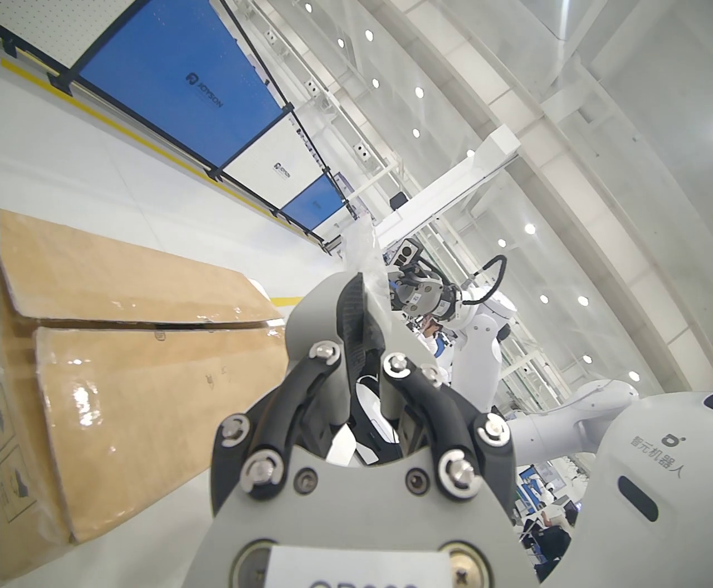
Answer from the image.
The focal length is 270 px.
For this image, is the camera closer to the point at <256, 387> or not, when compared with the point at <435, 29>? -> yep
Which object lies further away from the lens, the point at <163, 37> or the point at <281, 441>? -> the point at <163, 37>
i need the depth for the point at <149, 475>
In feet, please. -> about 0.5 ft
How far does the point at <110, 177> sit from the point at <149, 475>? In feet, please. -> about 6.4 ft
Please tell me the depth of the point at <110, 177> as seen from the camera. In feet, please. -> about 4.6 ft
